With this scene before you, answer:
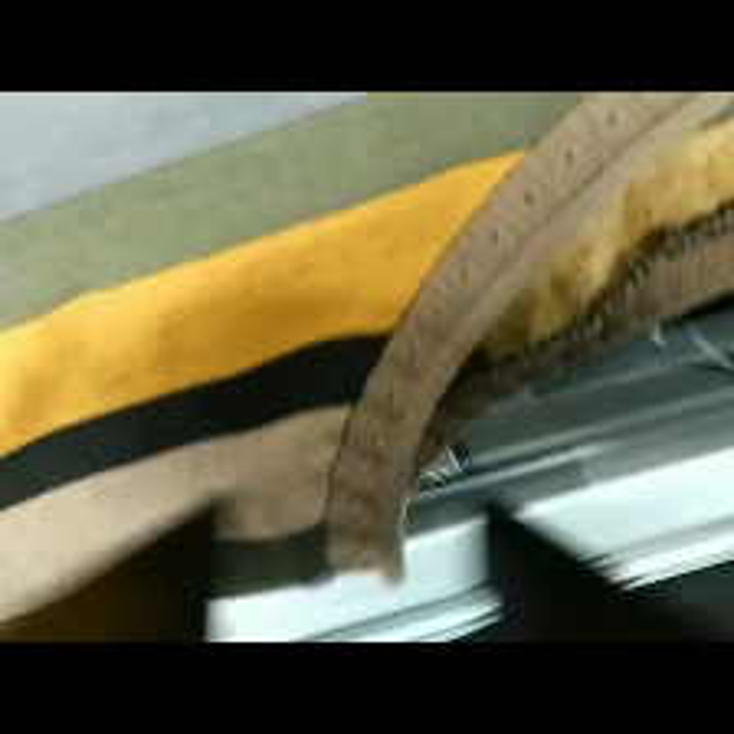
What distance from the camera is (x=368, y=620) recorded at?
23.6 cm

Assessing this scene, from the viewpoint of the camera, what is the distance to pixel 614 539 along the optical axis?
23.7cm

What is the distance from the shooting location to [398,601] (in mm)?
233
